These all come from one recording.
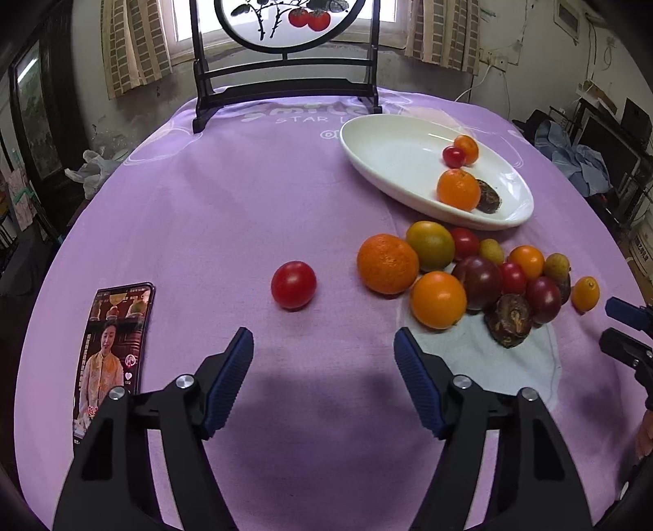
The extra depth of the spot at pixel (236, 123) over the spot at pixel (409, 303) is 197 millimeters.
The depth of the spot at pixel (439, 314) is 139 millimeters.
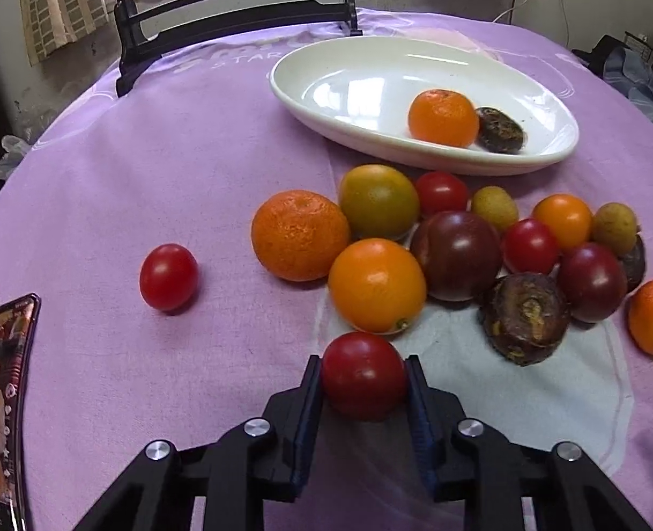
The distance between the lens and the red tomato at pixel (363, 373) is 98 millimeters.
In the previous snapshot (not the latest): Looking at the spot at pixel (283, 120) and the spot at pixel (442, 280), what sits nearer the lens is the spot at pixel (442, 280).
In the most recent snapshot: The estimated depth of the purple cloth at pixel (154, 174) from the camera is 214 millimeters.
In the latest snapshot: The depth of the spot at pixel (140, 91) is 334 millimeters.
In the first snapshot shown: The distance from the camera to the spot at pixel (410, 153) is 298 millimeters.
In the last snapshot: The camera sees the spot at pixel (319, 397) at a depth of 100 millimeters.
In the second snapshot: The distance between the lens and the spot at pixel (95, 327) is 144 millimeters.
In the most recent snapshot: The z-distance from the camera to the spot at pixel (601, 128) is 242 millimeters.
